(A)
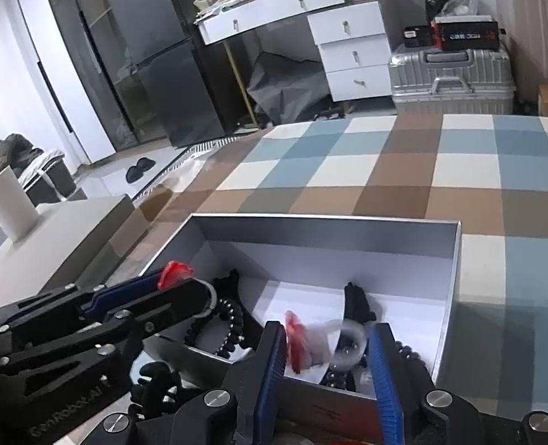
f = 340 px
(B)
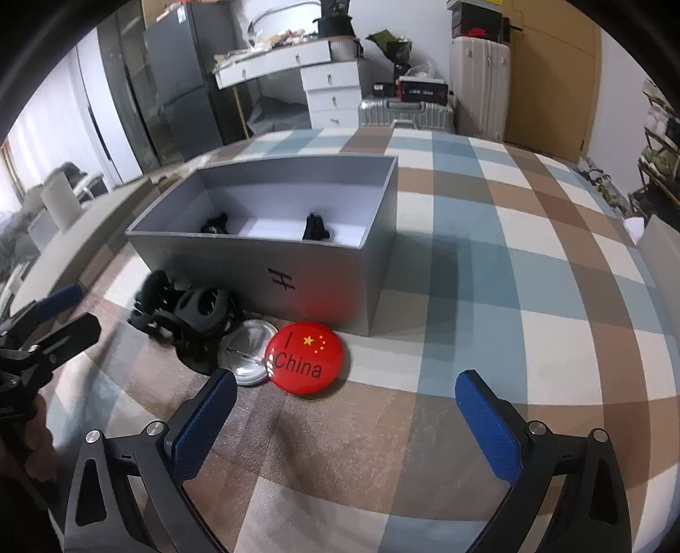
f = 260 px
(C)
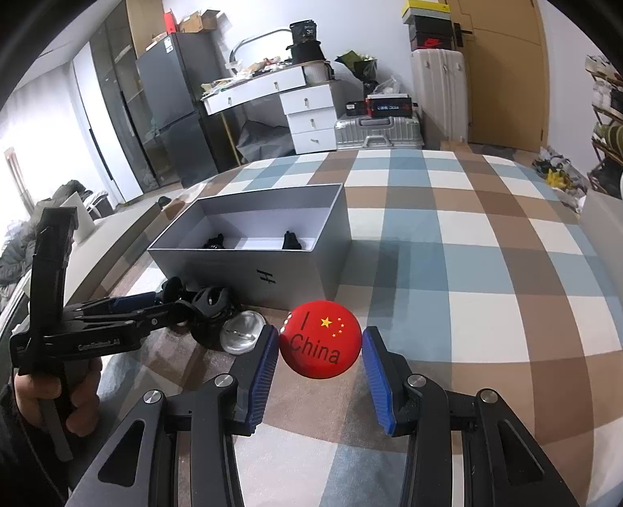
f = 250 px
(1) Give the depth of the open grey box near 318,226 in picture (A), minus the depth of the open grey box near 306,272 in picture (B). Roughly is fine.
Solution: 8 cm
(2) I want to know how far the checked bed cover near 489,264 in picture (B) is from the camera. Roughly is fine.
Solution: approximately 17 cm
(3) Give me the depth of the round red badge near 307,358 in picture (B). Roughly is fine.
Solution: approximately 13 cm
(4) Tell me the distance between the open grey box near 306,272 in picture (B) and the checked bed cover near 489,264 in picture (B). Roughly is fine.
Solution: approximately 13 cm
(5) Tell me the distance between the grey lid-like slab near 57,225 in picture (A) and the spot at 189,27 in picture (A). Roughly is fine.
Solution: approximately 164 cm
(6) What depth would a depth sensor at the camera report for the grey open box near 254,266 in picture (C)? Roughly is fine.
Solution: approximately 18 cm
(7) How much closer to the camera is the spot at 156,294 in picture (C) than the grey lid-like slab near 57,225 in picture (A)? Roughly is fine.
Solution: 21 cm
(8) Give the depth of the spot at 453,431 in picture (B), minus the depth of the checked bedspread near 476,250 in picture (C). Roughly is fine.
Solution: -10 cm
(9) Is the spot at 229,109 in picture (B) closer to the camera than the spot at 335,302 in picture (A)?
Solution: no
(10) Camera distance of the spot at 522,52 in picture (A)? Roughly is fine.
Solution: approximately 97 cm
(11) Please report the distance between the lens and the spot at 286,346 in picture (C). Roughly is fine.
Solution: approximately 11 cm
